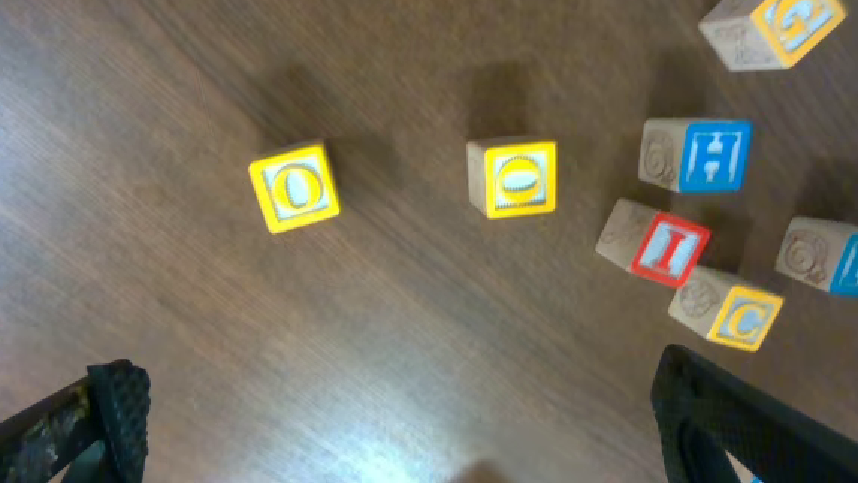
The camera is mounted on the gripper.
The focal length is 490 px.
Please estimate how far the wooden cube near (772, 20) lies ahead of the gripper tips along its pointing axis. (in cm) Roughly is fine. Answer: Roughly 14 centimetres
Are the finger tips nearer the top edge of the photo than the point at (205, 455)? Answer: Yes
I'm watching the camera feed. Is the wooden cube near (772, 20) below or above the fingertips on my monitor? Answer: Above
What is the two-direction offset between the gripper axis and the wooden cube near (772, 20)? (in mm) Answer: 159 millimetres right, 57 millimetres up
